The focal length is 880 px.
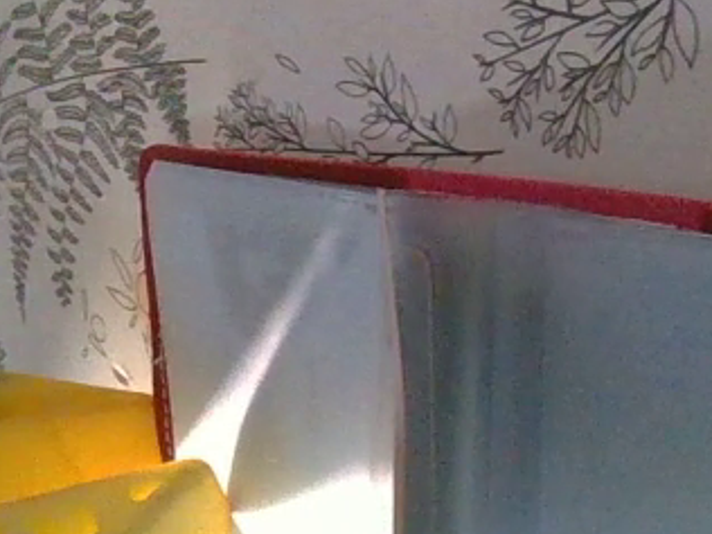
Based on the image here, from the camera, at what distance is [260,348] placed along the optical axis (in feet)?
0.48

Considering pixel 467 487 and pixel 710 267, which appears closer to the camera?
pixel 710 267

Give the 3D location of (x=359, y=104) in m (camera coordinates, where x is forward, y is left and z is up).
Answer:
(0.131, -0.001, 0.024)

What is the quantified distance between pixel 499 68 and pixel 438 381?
0.141 feet

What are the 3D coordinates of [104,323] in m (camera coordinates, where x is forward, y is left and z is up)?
(0.193, 0.055, -0.012)

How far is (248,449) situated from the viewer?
6.02 inches

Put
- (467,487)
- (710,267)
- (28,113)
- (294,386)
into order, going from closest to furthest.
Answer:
(710,267)
(467,487)
(294,386)
(28,113)

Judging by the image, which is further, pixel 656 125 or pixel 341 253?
pixel 341 253

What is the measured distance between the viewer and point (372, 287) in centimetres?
12.6

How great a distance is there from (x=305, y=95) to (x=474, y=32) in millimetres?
33

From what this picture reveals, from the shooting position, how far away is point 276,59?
14.1 cm

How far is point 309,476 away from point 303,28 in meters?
0.07

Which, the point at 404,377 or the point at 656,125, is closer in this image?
the point at 656,125

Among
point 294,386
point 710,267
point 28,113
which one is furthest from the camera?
point 28,113

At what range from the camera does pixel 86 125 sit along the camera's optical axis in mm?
184

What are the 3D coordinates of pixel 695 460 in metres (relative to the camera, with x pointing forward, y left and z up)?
(0.096, -0.038, -0.021)

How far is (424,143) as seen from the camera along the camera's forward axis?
124mm

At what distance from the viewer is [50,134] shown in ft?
0.64

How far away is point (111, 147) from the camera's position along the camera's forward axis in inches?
7.06

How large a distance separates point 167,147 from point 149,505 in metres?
0.07

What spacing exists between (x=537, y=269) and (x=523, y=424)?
20mm

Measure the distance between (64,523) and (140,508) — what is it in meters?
0.01

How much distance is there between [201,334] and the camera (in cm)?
15.7
